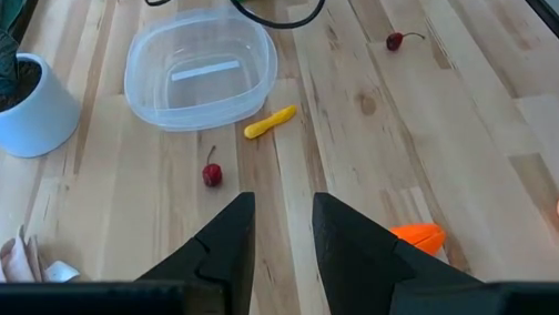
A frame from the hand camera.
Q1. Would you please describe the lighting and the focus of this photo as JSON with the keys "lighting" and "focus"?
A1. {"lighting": "bright and fairly even", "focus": "mostly clear, slightly soft"}

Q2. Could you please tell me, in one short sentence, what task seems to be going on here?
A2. A gripper seems to be getting ready to pick up small items from a wooden table, perhaps to put them in the clear container.

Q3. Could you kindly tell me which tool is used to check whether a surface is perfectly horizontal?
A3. A spirit level

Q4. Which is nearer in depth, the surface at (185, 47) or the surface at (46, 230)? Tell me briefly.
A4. It's the surface at (46, 230).

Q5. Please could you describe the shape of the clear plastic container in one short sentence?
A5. It is roughly square with rounded corners and an open top.

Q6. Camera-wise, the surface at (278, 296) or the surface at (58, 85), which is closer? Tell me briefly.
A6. Looks like the surface at (278, 296).

